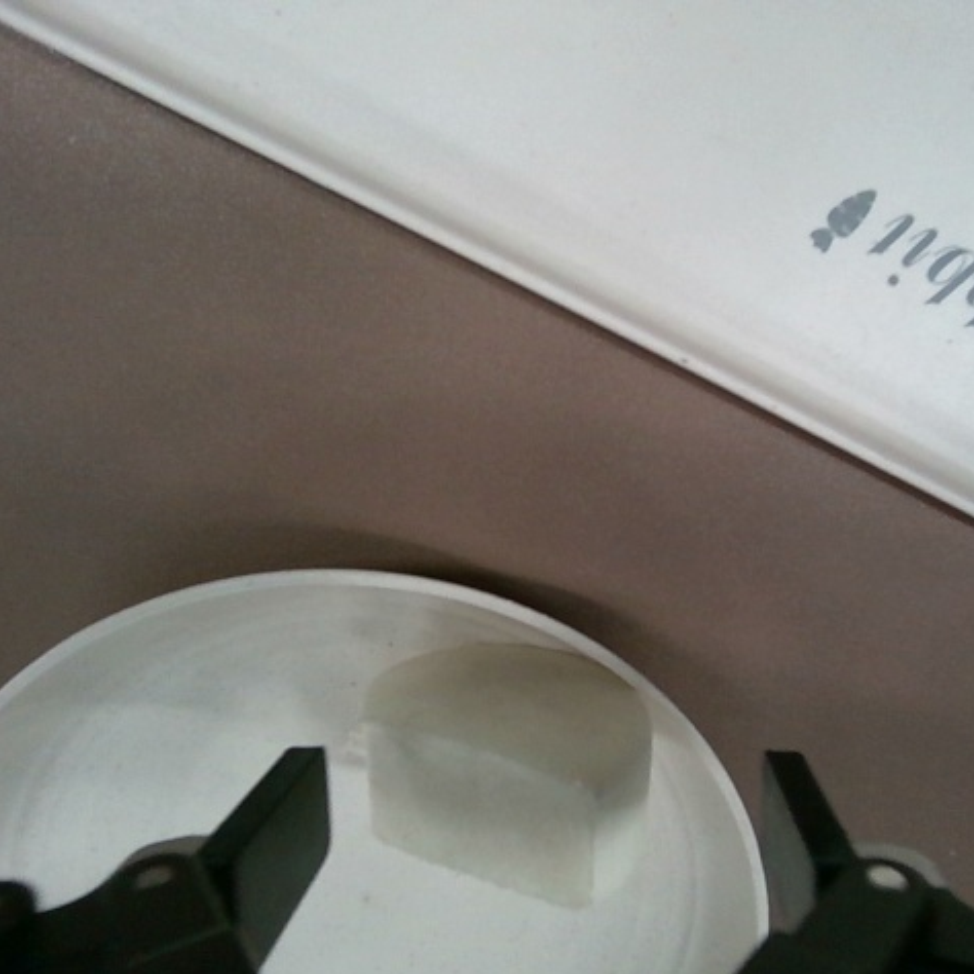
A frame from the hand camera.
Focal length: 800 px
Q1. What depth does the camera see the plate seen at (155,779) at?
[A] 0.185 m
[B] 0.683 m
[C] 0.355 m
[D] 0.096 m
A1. A

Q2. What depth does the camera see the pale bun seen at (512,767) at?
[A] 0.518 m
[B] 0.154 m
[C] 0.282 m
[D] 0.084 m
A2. B

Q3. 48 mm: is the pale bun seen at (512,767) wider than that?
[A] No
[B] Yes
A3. B

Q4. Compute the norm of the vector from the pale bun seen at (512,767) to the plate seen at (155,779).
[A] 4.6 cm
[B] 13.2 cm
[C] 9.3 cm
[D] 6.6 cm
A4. C

